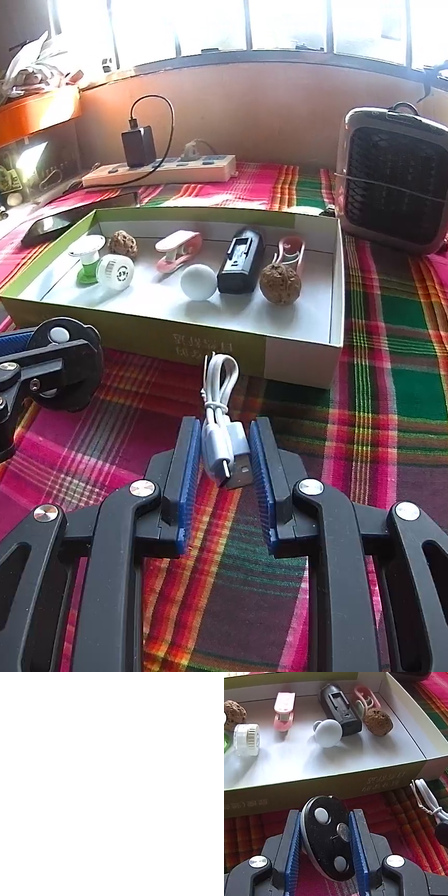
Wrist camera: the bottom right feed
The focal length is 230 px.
From the camera, how far is the pink clip at (284, 712) in meters? Leave out the unit.
0.205
Check whether the white ball at (329, 733) measures more than 0.01 m from side to side.
yes
distance camera the white ball at (329, 733)
Report lengths in meters. Leave out the unit.
0.205
